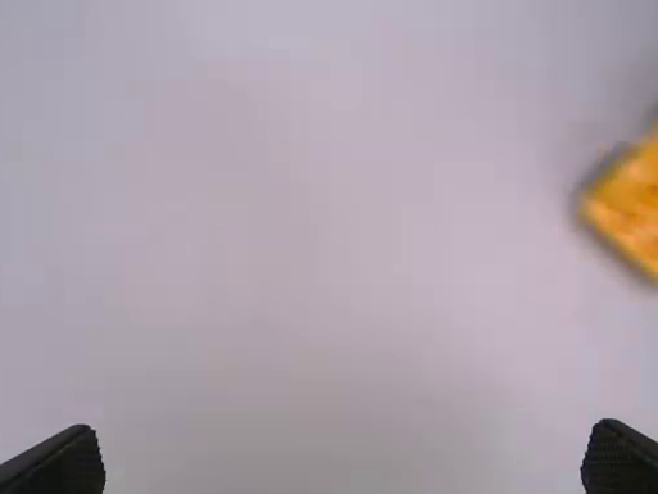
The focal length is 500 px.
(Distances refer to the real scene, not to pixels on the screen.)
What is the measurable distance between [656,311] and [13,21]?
0.380 meters

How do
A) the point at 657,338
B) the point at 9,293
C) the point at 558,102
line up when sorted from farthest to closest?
1. the point at 9,293
2. the point at 558,102
3. the point at 657,338

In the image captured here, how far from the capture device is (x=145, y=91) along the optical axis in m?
0.281

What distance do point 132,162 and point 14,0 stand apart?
0.135 m

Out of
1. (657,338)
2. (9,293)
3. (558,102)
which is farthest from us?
(9,293)

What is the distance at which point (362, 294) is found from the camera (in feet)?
0.785

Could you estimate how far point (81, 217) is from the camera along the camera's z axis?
27.2 centimetres

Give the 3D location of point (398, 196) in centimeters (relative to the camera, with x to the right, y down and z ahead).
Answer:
(3.4, -2.4, 24.6)

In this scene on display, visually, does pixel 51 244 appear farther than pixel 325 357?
Yes

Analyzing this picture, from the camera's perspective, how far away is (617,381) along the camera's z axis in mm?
213

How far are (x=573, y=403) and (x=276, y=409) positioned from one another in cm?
13.5

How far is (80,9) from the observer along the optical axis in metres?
0.299

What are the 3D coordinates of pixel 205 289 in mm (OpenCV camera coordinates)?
(-62, 21, 252)

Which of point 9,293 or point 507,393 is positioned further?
point 9,293

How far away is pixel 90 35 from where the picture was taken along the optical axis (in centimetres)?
29.4

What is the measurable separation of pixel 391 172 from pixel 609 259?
0.109 meters

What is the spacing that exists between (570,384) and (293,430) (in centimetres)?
12.8

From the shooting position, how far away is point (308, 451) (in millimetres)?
229

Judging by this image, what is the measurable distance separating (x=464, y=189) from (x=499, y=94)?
0.051 metres

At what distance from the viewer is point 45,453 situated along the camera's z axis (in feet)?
0.256

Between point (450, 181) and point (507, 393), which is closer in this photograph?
point (507, 393)

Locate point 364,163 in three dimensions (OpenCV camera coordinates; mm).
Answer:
(18, -41, 252)

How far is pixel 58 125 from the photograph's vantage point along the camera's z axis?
28.5cm
